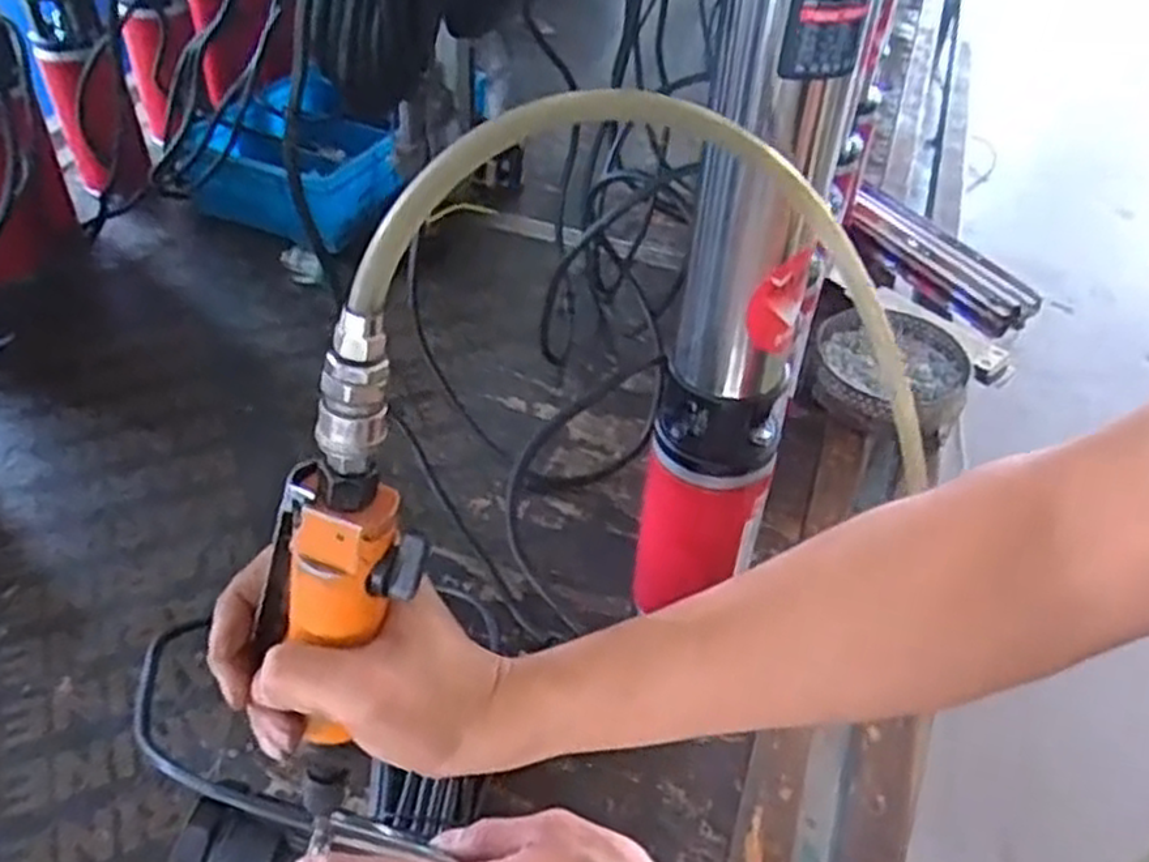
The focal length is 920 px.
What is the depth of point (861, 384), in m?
0.84
